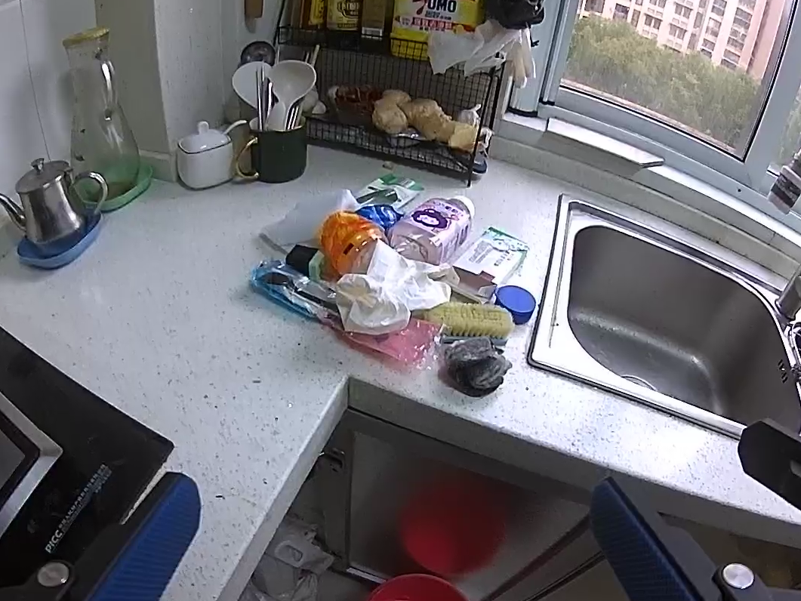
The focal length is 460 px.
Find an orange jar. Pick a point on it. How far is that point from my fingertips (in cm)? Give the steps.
Where the fingertips would meet: at (389, 459), depth ≈ 13.1 cm
Orange jar: at (348, 233), depth ≈ 46.2 cm
Forward = object depth − fingertip depth = 46.2 − 13.1 = 33.1 cm
Right of the fingertips ≈ -4.2 cm
Down from the fingertips ≈ -14.4 cm
Straight-line distance = √(forward² + right² + down²) = √(33.1² + (-4.2)² + (-14.4)²) = 36.3 cm
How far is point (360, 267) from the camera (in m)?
0.454
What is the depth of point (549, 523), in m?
0.496
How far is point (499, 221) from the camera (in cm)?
62.8
